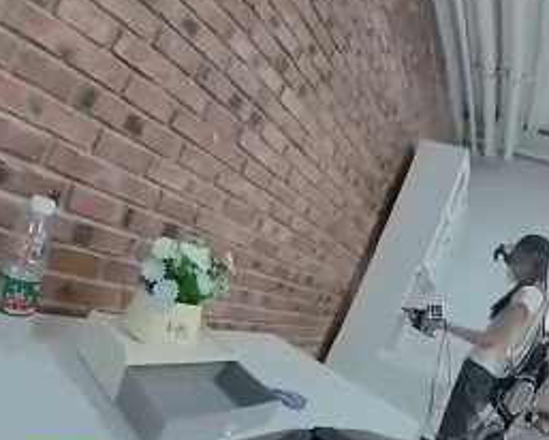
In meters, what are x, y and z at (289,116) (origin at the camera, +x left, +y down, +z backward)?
(-0.042, -0.311, -0.953)

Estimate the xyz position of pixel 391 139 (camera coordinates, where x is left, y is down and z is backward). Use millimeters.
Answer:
(-577, -410, -1532)

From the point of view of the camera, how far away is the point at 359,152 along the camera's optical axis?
1.326 m

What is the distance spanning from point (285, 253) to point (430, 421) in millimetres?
1062

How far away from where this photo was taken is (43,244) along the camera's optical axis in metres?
0.410

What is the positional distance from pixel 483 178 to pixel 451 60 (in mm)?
1200

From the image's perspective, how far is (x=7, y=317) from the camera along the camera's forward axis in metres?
0.369

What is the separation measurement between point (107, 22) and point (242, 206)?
1.806 ft

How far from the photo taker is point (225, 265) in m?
0.532

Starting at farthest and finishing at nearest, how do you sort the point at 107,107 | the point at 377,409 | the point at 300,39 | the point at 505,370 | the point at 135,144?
the point at 505,370
the point at 300,39
the point at 377,409
the point at 135,144
the point at 107,107

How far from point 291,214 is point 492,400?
1152 millimetres

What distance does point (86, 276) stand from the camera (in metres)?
0.623

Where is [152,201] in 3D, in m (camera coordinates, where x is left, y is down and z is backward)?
(0.271, -0.044, -0.704)

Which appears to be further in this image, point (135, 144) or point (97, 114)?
point (135, 144)

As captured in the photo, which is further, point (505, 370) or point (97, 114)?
point (505, 370)

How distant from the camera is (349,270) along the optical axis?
1588 mm

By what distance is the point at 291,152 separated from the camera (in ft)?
3.309

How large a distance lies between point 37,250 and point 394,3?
4.859 feet

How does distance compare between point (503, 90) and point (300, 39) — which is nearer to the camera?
point (300, 39)

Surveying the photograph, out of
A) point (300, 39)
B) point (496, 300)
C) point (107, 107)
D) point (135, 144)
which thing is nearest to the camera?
point (107, 107)

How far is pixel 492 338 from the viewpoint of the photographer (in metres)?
1.094

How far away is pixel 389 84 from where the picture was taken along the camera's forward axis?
135.4 centimetres

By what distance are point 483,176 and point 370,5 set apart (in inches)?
83.51
